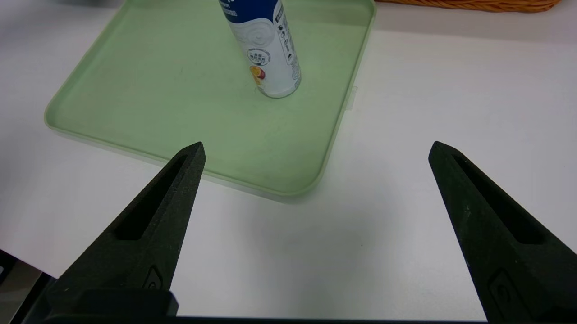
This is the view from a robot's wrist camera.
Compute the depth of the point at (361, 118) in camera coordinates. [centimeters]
29.5 centimeters

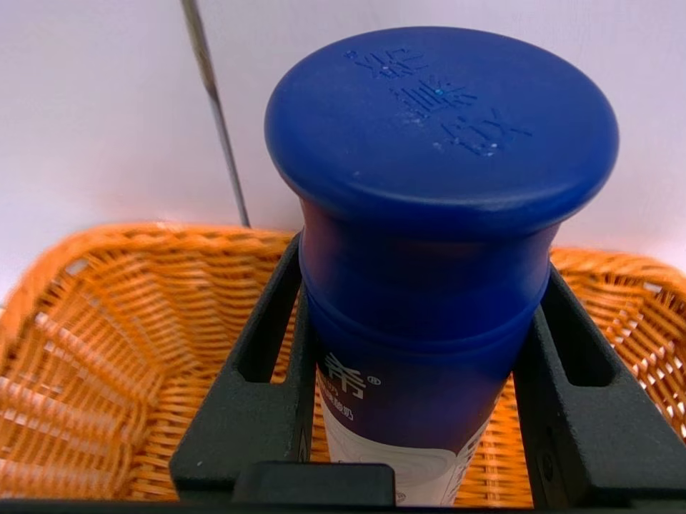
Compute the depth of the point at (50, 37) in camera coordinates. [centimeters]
16.0 centimeters

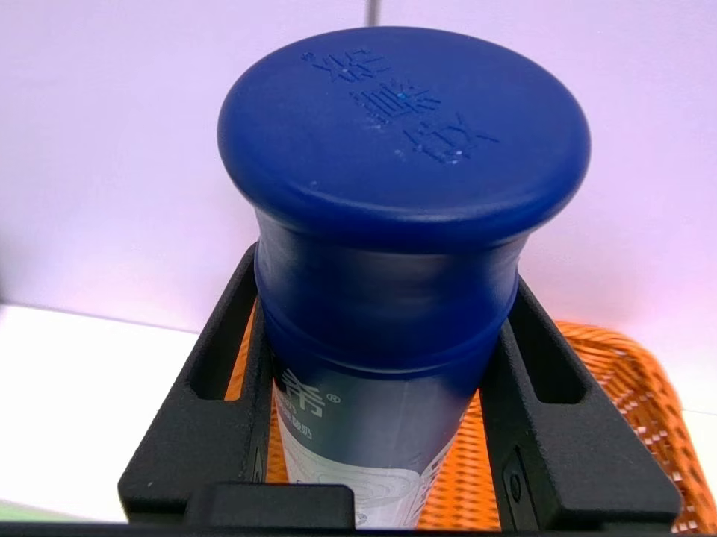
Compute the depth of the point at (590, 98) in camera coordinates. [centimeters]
26.1 centimeters

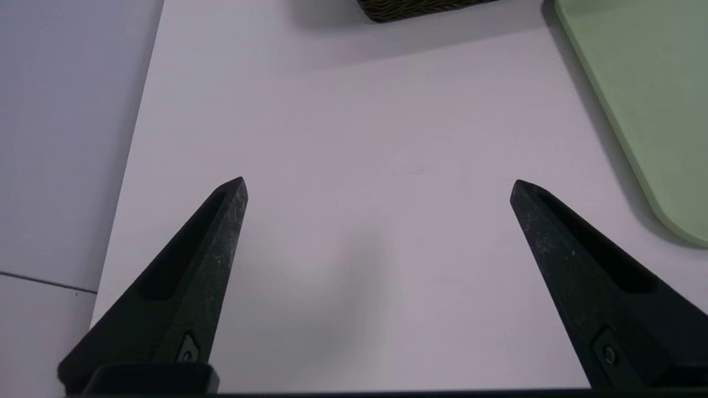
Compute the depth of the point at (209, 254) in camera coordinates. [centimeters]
8.8 centimeters

